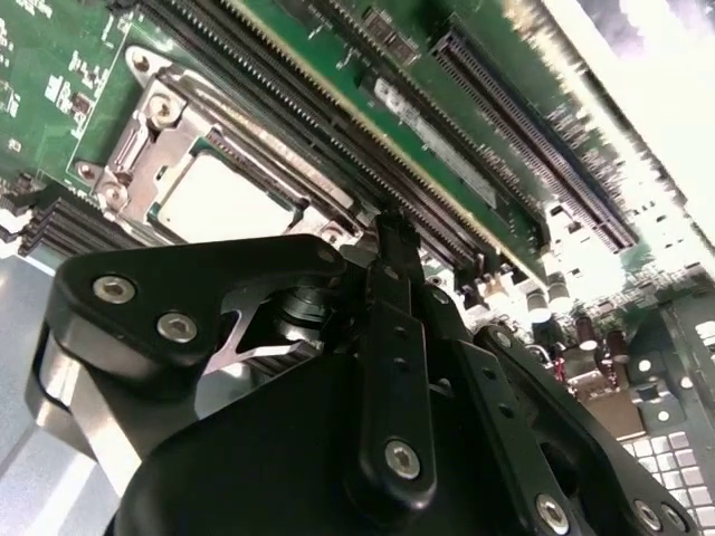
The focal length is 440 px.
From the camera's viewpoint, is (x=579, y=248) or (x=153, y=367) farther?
(x=579, y=248)

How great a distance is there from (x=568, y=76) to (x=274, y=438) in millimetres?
115

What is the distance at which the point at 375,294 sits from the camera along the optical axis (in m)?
0.106

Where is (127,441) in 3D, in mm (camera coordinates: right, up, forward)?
(-33, -25, 63)

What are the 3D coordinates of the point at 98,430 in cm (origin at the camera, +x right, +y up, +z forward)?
(-4.0, -2.6, 6.8)

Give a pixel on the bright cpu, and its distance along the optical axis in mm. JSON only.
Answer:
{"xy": [222, 201], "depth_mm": 156}

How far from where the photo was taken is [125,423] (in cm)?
6.5

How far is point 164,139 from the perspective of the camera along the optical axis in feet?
0.466

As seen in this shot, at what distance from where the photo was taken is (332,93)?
0.096 m

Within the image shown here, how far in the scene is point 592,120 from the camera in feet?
0.405

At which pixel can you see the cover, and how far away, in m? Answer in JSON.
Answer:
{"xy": [152, 145], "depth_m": 0.145}

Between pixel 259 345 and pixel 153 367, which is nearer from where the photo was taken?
pixel 153 367

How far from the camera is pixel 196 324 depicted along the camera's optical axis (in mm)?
74

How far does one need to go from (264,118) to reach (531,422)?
4.47 inches

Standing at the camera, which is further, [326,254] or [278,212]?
[278,212]

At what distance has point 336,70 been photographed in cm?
10.0

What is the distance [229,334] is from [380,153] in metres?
0.074

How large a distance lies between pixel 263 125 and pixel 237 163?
0.017m

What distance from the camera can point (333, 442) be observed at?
0.069 meters
